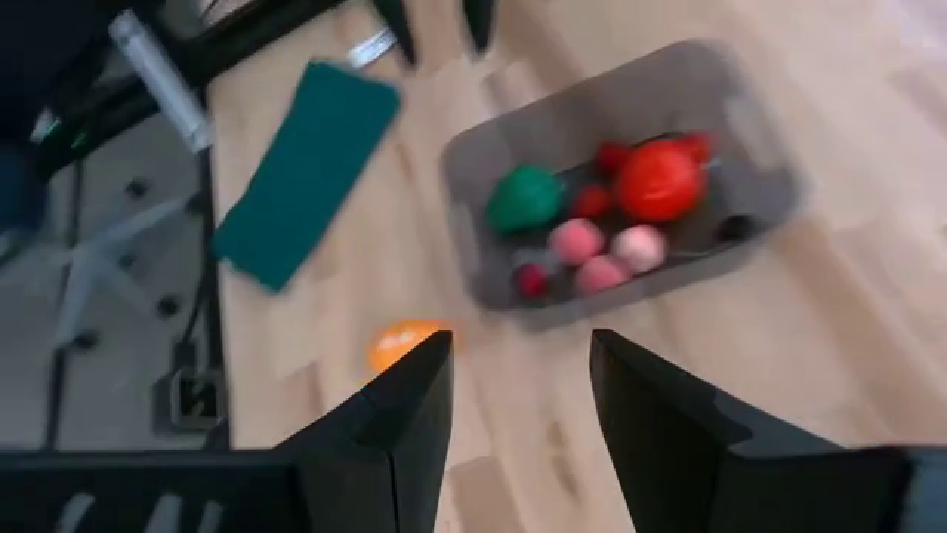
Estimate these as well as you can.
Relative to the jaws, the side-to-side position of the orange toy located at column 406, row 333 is 7 cm left.
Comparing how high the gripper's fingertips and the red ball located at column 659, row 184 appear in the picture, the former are lower.
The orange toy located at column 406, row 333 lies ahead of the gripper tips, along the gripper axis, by 22 cm.
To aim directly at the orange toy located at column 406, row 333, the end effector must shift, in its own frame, down.
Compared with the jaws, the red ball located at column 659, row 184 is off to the right.
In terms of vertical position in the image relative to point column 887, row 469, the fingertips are further up.
